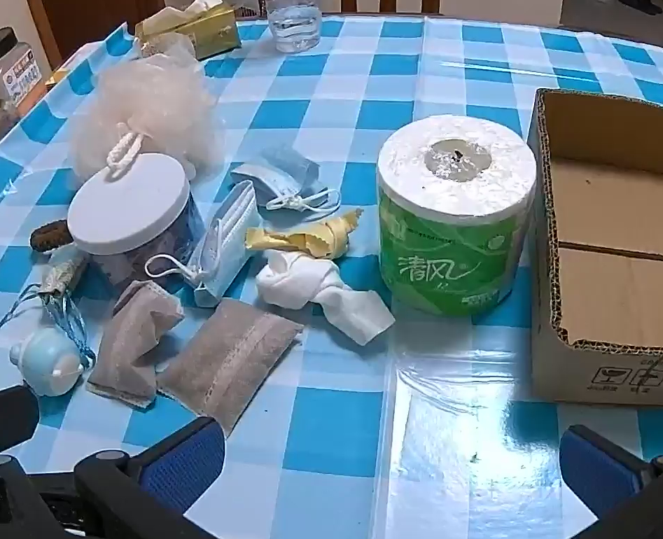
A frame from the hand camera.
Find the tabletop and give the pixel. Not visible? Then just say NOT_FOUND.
column 342, row 456
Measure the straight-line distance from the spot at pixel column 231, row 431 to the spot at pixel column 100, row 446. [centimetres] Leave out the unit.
9.7
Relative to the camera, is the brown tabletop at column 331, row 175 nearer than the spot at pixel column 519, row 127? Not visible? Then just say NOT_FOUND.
NOT_FOUND
